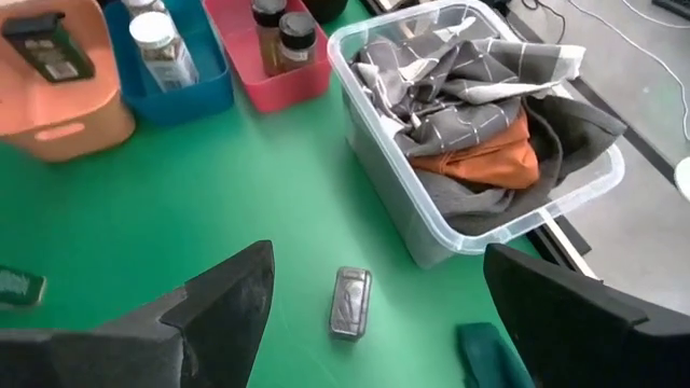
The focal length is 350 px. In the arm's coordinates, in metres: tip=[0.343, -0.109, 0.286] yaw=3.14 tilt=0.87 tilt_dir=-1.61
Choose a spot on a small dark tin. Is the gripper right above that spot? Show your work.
Small dark tin: pixel (350, 302)
Spot straight below the gripper: (346, 351)
Gap right in the image ≈ 0.000 m
Gap up in the image ≈ 0.031 m
Image right, in the arm's axes = (cos(yaw), sin(yaw)) = (cos(3.14), sin(3.14)) = (-1.000, 0.002)
Image up, in the arm's axes = (-sin(yaw), cos(yaw)) = (-0.002, -1.000)
Move = gap right * image right + gap up * image up = 0.000 * (-1.000, 0.002) + 0.031 * (-0.002, -1.000) = (0.000, -0.031) m
New position = tip + move = (0.343, -0.109) + (0.000, -0.031) = (0.343, -0.140) m
Distance to move = sqrt(0.000^2 + (-0.031)^2) = 0.031 m
Lined up (within 0.02 m)? 0.031 >= 0.02, so no
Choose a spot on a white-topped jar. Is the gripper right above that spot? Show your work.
White-topped jar: pixel (163, 49)
Spot straight below the gripper: (346, 351)
Gap right in the image ≈ -0.220 m
Gap up in the image ≈ 0.313 m
Image right, in the arm's axes = (cos(yaw), sin(yaw)) = (cos(3.14), sin(3.14)) = (-1.000, 0.002)
Image up, in the arm's axes = (-sin(yaw), cos(yaw)) = (-0.002, -1.000)
Move = gap right * image right + gap up * image up = -0.220 * (-1.000, 0.002) + 0.313 * (-0.002, -1.000) = (0.219, -0.313) m
New position = tip + move = (0.343, -0.109) + (0.219, -0.313) = (0.562, -0.422) m
Distance to move = sqrt(0.219^2 + (-0.313)^2) = 0.382 m
Lined up (within 0.02 m)? 0.382 >= 0.02, so no
